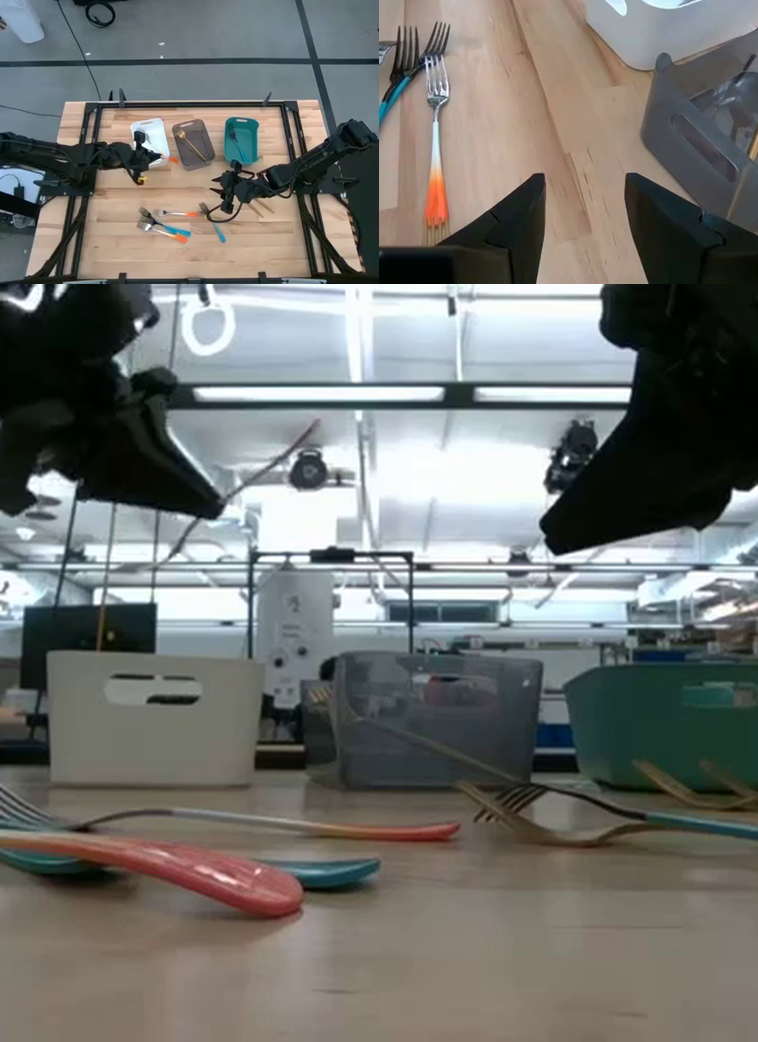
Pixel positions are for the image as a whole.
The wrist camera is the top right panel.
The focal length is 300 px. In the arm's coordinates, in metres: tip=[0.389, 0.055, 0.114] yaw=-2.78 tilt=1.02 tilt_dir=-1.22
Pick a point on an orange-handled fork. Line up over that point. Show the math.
Orange-handled fork: pixel (435, 140)
Going straight down, the gripper lands at: (572, 271)
Offset right in the picture ~ -0.119 m
Offset up in the picture ~ 0.105 m
Picture right, in the arm's axes = (cos(yaw), sin(yaw)) = (cos(-2.78), sin(-2.78)) = (-0.935, -0.354)
Picture up, in the arm's axes = (-sin(yaw), cos(yaw)) = (0.354, -0.935)
Move = offset right * picture right + offset up * picture up = -0.119 * (-0.935, -0.354) + 0.105 * (0.354, -0.935) = (0.148, -0.056) m
Goal = tip + move = (0.389, 0.055) + (0.148, -0.056) = (0.537, -0.001) m
Distance to move = sqrt(0.148**2 + (-0.056)**2) = 0.158 m
Lined up before moving (within 0.02 m)? 0.158 >= 0.02, so no
